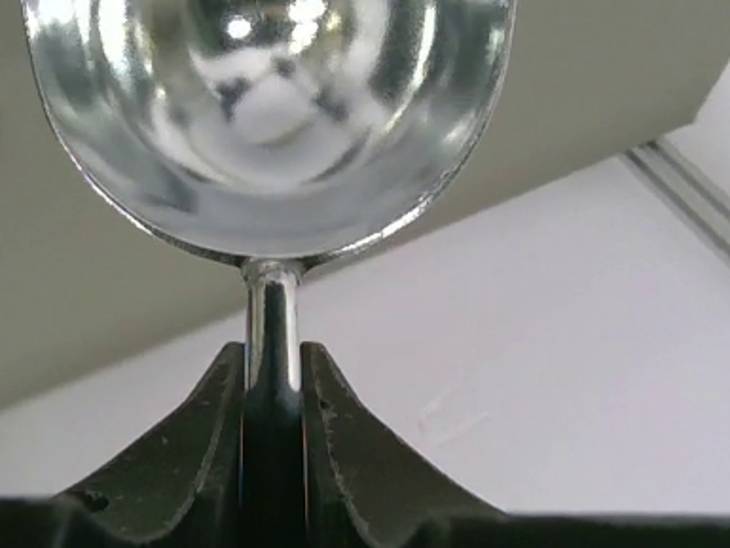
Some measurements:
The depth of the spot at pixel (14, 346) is 437 mm.
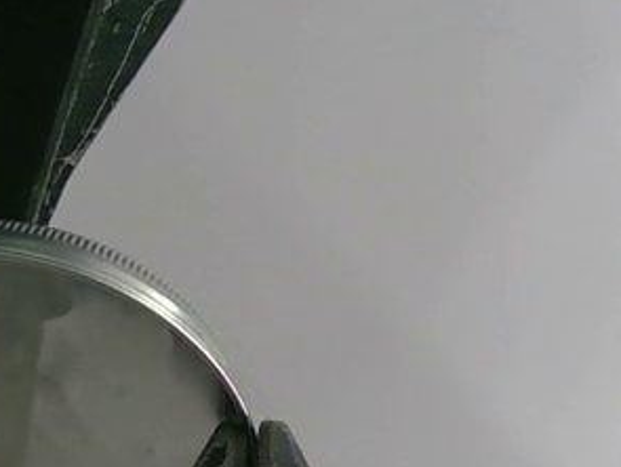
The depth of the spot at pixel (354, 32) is 573 mm.
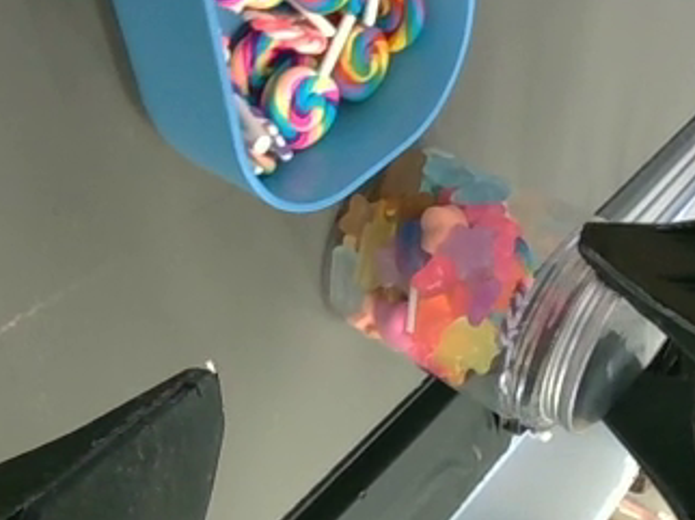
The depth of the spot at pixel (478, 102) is 382 mm.
